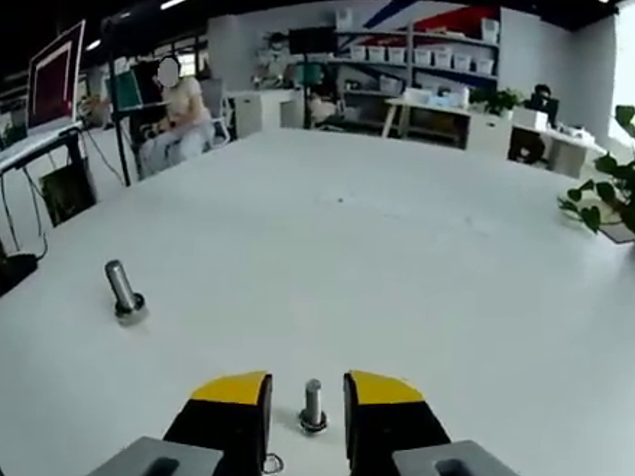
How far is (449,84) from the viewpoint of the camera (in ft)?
11.82

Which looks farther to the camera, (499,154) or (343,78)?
(343,78)

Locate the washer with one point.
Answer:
[271,463]

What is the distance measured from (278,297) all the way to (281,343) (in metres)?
0.06

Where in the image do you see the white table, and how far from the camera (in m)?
(420,256), 0.386 m

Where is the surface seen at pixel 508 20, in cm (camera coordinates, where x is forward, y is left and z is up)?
(282.4, -273.8, 301.0)

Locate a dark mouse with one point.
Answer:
(10,274)

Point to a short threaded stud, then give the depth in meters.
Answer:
(311, 407), 0.166 meters

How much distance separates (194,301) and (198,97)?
7.266 feet

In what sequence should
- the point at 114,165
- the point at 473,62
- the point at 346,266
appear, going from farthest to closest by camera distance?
1. the point at 473,62
2. the point at 114,165
3. the point at 346,266

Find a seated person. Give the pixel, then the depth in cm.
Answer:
(169, 112), 199.7 cm

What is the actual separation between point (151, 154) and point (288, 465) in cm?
224.0

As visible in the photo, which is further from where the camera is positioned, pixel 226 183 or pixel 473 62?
pixel 473 62

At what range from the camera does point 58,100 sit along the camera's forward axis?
1.509 feet

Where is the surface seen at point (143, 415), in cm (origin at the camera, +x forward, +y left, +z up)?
(18.0, 13.3, -13.9)

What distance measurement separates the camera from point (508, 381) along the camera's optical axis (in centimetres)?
21.3

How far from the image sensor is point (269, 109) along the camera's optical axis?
315.8 cm

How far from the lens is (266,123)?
319.1cm

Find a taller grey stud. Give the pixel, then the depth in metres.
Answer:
[123,291], 0.249 metres

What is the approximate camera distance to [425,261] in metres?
0.38

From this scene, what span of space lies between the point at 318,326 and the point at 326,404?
0.09 metres

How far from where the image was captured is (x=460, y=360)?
0.783ft

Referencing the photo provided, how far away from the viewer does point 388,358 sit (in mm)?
247
